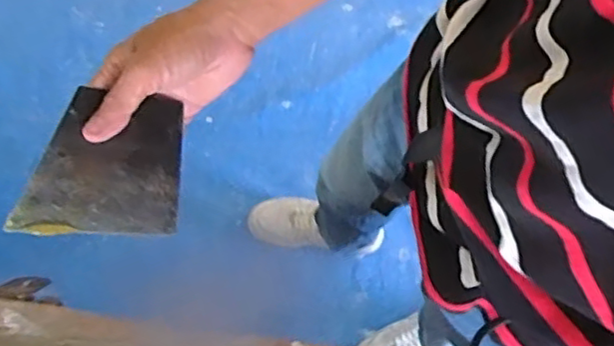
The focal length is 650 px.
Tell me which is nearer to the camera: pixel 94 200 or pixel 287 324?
pixel 94 200

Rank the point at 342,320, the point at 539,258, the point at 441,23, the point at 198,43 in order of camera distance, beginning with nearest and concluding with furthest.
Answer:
the point at 539,258 < the point at 198,43 < the point at 441,23 < the point at 342,320

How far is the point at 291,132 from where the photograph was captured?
4.928 feet

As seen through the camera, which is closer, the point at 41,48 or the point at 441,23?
the point at 441,23

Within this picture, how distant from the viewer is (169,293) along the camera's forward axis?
1.340m

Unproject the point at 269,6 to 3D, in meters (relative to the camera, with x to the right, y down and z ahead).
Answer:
(-0.026, -0.113, 0.439)

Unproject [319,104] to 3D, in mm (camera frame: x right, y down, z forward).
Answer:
(30, -159, 1510)

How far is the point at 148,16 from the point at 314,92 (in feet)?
1.508

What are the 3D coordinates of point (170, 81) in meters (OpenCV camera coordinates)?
(-0.091, -0.061, 0.432)

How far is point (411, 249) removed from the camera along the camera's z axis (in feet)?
4.383

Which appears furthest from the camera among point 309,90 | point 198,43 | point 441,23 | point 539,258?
point 309,90

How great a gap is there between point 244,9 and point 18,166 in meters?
1.127

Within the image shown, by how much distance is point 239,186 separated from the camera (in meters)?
1.454

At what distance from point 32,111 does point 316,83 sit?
2.082ft

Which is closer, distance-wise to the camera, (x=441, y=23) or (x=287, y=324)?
(x=441, y=23)

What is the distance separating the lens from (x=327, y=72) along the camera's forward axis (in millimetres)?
1508

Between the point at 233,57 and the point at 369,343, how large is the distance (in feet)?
3.148

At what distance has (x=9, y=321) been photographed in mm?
613

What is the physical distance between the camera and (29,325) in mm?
612

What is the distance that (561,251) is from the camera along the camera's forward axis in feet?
1.124

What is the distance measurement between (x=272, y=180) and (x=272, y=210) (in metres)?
0.137

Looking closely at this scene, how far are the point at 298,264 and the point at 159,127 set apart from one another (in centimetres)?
94.1

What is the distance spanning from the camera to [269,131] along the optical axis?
1.493m
